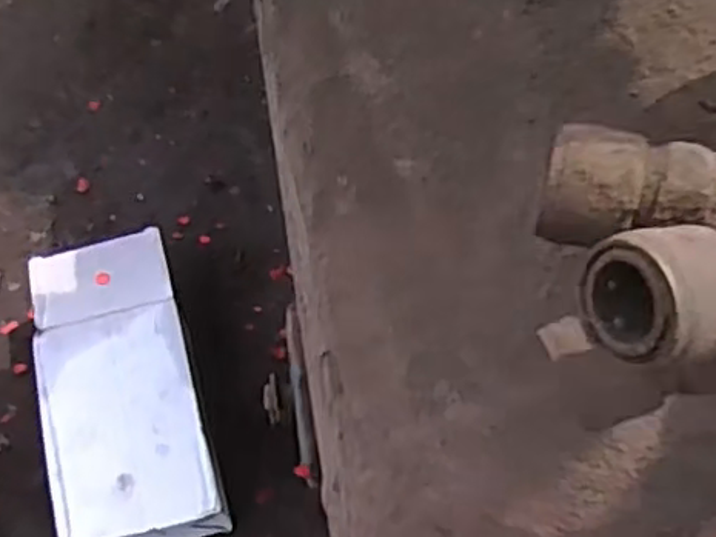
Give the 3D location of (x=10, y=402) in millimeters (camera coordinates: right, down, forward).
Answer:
(-254, 98, 633)

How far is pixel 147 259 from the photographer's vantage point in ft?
2.042

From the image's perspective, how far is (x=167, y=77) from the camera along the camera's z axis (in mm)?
762

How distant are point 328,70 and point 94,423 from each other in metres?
0.324

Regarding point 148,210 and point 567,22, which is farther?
point 148,210

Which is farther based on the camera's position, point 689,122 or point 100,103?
point 100,103

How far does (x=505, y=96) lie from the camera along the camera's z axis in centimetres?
29.6

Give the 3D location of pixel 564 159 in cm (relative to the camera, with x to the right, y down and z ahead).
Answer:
(3.8, -2.1, 17.5)

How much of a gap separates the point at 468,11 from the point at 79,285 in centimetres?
39.2

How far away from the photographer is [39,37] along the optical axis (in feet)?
2.586

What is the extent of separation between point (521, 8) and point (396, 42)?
4.8 centimetres

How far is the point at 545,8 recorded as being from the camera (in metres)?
0.299

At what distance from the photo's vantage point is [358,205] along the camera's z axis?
330 mm

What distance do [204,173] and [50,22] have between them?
0.746 ft

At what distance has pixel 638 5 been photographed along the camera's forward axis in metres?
0.291

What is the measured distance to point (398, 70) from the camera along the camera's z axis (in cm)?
32.7

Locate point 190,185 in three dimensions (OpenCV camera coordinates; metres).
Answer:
(-0.137, -0.068, 0.720)

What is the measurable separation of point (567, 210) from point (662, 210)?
0.054ft

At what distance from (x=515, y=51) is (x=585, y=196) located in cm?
13.8

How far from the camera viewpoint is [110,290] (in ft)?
2.000
